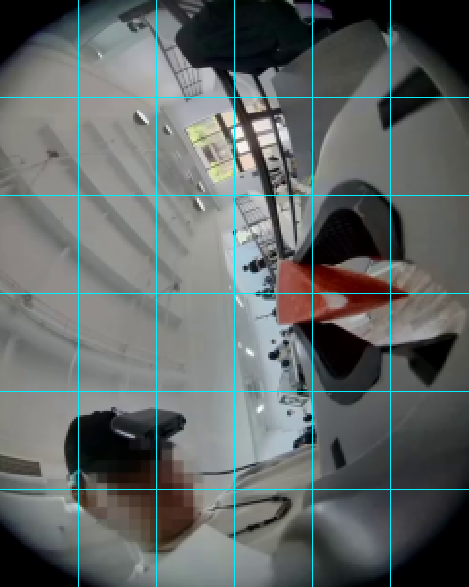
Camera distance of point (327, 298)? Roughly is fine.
About 71 millimetres
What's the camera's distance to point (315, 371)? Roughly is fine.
About 63 millimetres
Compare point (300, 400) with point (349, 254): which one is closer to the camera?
Point (349, 254)
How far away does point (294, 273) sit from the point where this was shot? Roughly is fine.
About 89 millimetres
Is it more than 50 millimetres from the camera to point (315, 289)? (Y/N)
Y
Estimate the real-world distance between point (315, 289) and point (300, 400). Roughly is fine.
About 252 millimetres
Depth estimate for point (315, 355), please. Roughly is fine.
About 65 millimetres
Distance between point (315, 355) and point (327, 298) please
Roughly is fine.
About 32 millimetres
